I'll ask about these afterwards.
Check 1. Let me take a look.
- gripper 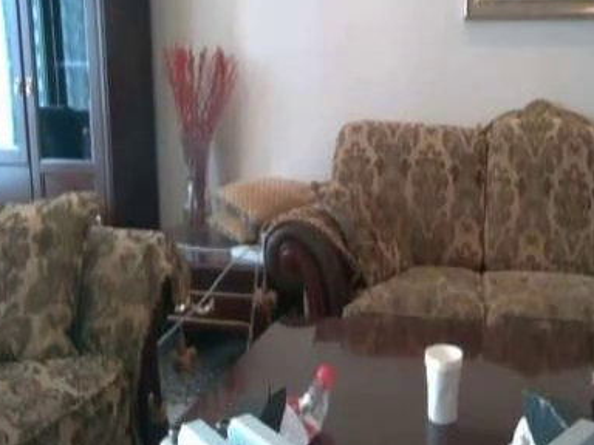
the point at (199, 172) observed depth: 2.82 meters
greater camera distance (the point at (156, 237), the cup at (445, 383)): the point at (156, 237)
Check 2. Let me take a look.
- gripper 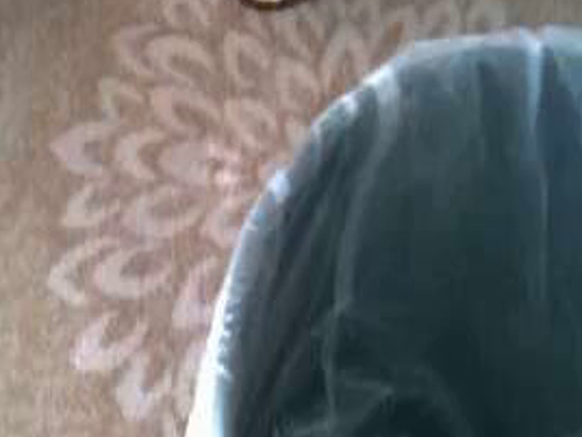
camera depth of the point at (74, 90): 0.60 meters
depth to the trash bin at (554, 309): 0.27 meters
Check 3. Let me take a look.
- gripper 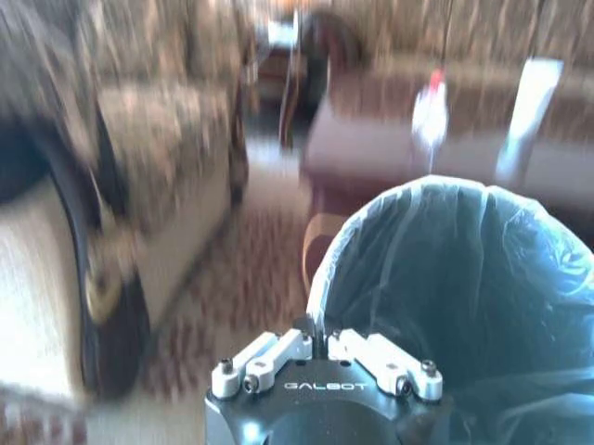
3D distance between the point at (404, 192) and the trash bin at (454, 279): 0.08 meters
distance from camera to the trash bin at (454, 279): 0.26 meters
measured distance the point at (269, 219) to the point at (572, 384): 1.31 meters
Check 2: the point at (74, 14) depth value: 0.64 meters
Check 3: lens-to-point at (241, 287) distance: 1.13 meters
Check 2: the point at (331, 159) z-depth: 0.23 meters
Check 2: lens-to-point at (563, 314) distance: 0.27 meters
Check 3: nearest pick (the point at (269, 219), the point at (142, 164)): the point at (142, 164)
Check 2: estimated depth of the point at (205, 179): 0.57 meters
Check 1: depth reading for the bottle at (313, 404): 0.88 meters
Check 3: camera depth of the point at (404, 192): 0.24 meters
